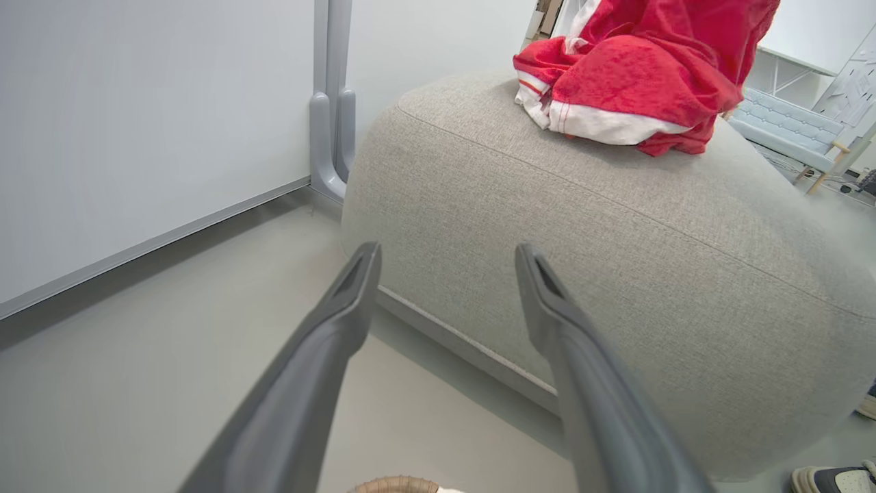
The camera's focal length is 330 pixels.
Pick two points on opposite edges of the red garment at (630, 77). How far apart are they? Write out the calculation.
Actual size ≈ 21.4 cm
Endpoints: (520, 77), (745, 77)
Size in the image = 745 - 520 = 225 px
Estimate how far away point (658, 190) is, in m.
0.295
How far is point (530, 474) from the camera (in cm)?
40.3
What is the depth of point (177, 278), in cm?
49.4
